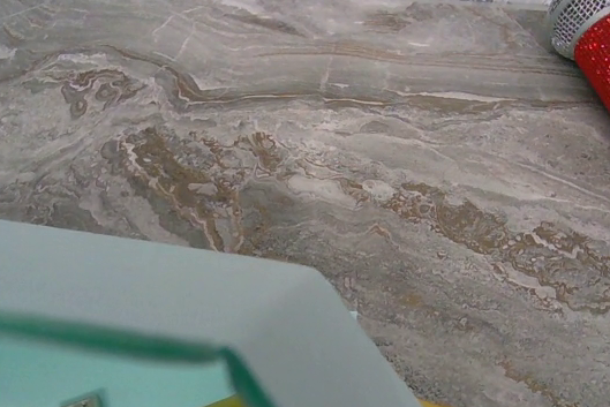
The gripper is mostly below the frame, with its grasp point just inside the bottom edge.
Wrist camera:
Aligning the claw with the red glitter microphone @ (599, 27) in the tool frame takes 16.7 cm right and 7.1 cm up.
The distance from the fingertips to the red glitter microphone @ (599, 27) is 27.9 cm.
